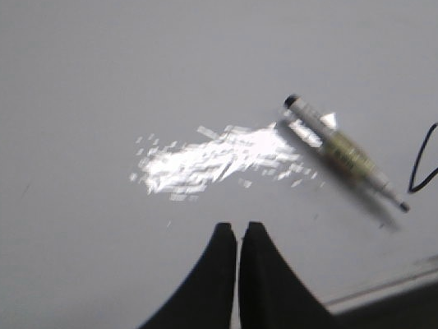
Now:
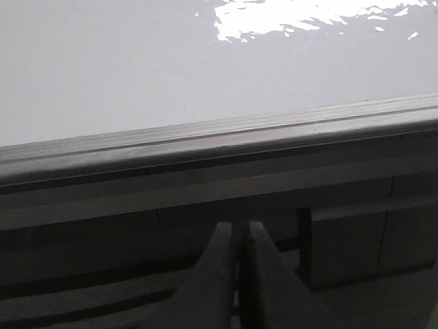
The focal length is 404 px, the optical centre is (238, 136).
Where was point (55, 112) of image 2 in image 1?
out of view
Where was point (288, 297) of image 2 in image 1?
on the gripper
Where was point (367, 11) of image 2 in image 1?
hidden
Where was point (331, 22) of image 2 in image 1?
hidden
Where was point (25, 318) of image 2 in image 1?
out of view
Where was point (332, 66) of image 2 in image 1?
hidden
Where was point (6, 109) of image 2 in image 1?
out of view
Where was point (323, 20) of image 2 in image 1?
hidden
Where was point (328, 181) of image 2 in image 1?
out of view
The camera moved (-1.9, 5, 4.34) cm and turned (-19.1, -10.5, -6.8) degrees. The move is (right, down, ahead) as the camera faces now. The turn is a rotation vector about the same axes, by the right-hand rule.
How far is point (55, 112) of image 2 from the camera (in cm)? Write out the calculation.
In image 1: out of view, so can't triangulate
Depth by eye ≈ 24.0 cm
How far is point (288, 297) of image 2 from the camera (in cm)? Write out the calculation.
In image 1: it moves with the camera, so can't triangulate
Depth by eye ≈ 7.7 cm
